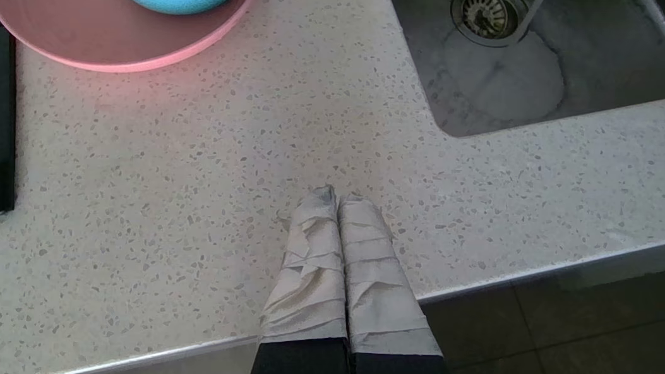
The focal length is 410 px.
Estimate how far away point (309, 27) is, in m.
0.31
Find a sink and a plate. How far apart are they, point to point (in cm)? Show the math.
Sink: pixel (614, 83), depth ~ 30.7 cm
Plate: pixel (96, 45), depth ~ 29.6 cm
Gap in the image plane ~ 38.3 cm
Depth gap = 30.7 - 29.6 = 1.1 cm
Total distance = sqrt(gap in the image plane**2 + depth gap**2) = sqrt(38.3**2 + 1.1**2) = 38.3 cm
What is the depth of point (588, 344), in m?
1.04
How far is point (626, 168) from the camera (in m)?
0.28
